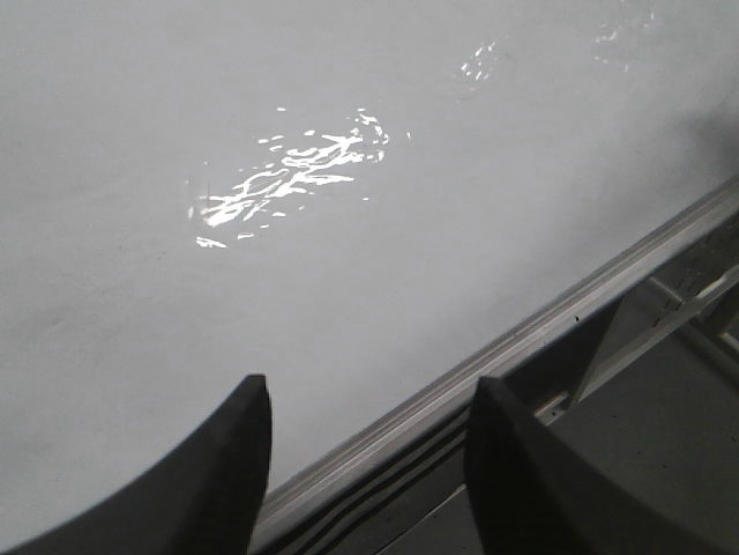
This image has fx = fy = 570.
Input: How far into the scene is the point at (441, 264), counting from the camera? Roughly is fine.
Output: I'd estimate 27 cm.
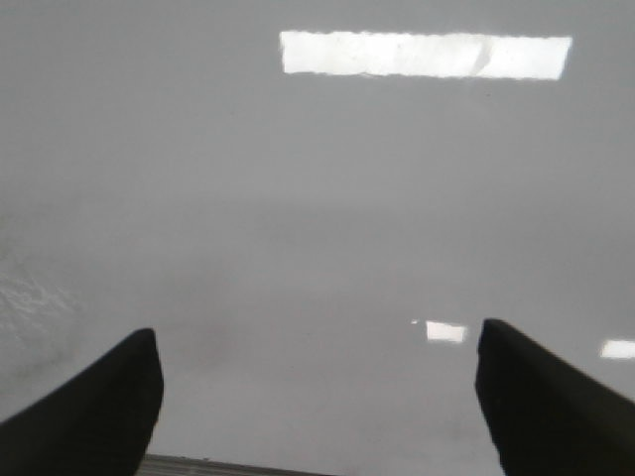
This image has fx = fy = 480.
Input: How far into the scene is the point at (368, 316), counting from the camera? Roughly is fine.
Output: I'd estimate 28 cm.
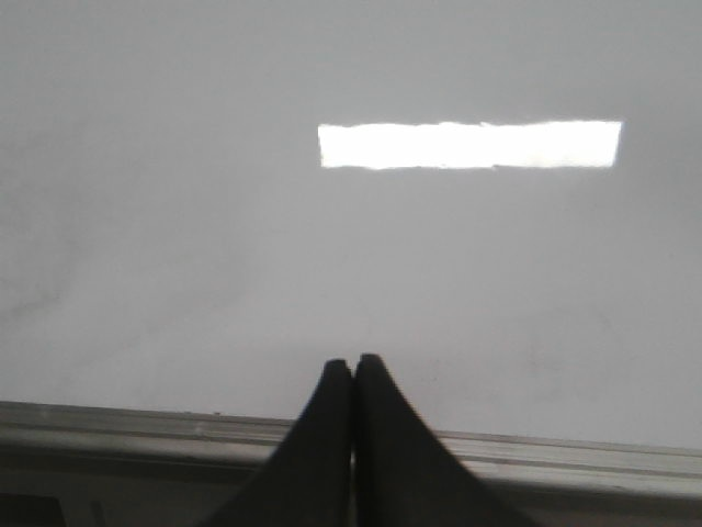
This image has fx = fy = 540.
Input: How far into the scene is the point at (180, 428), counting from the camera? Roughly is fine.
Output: I'd estimate 24 cm.
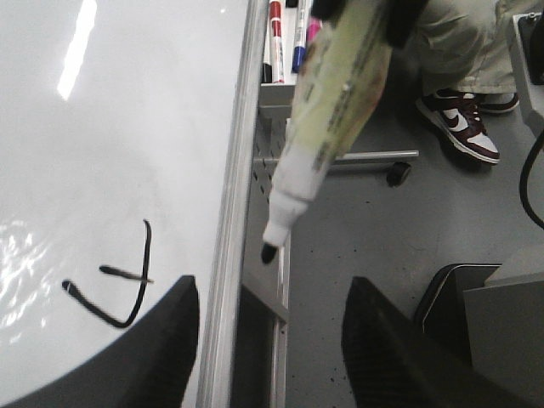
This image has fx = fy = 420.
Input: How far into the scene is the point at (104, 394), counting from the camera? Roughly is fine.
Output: I'd estimate 6 cm.
